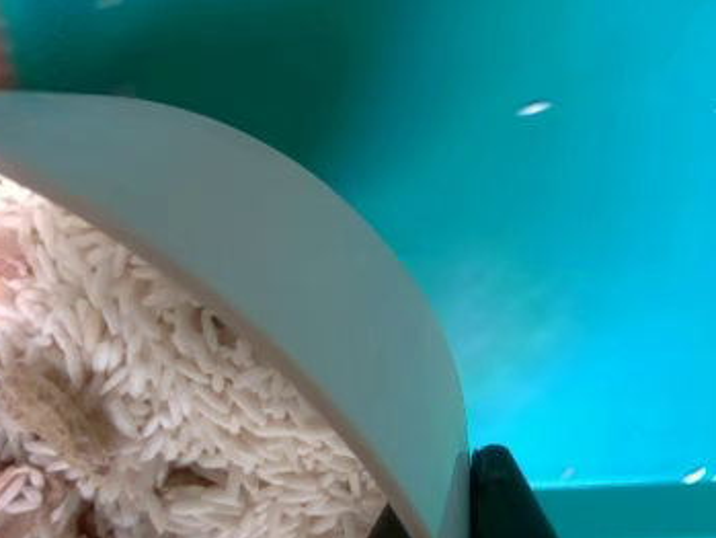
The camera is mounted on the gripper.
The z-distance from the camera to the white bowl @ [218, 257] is 7.0 centimetres.
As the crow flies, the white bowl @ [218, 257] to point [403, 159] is 10.6 centimetres.
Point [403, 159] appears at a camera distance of 16.9 centimetres.
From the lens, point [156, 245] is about 6.5 centimetres away.
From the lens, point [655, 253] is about 17.1 centimetres away.
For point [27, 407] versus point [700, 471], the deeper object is point [700, 471].
